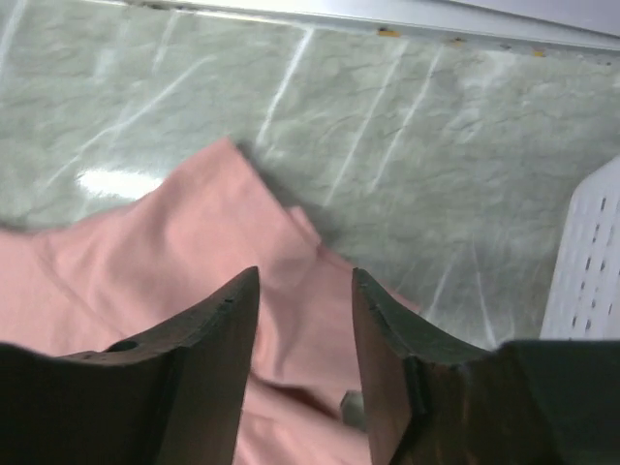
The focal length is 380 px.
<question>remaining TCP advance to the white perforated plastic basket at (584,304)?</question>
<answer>0.008 m</answer>
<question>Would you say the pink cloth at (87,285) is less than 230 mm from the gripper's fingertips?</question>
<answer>yes</answer>
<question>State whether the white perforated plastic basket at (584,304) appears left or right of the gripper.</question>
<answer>right</answer>
